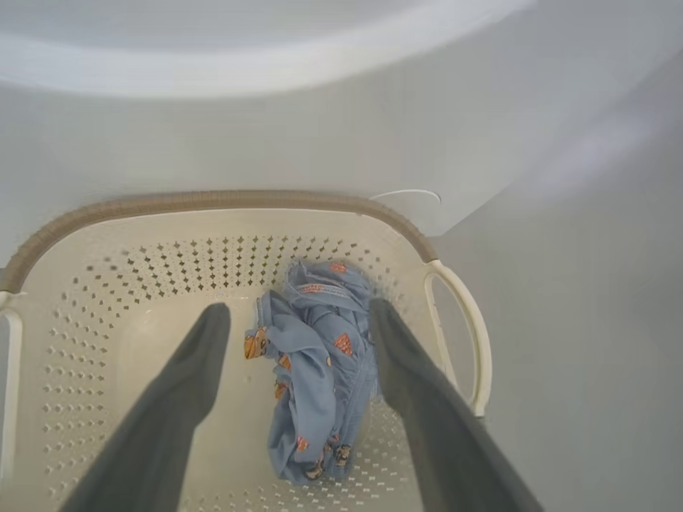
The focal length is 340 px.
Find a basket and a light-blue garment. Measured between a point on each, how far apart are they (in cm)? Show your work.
Basket: pixel (114, 276), depth ≈ 26.0 cm
Light-blue garment: pixel (314, 318), depth ≈ 28.7 cm
Offset in the image plane ≈ 15.7 cm
Depth offset = 28.7 - 26.0 = 2.7 cm
Straight-line distance = √(offset in the image plane² + depth offset²) = √(15.7² + 2.7²) = 15.9 cm
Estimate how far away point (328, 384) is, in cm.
24.3
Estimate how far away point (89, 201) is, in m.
0.221
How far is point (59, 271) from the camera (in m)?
0.216
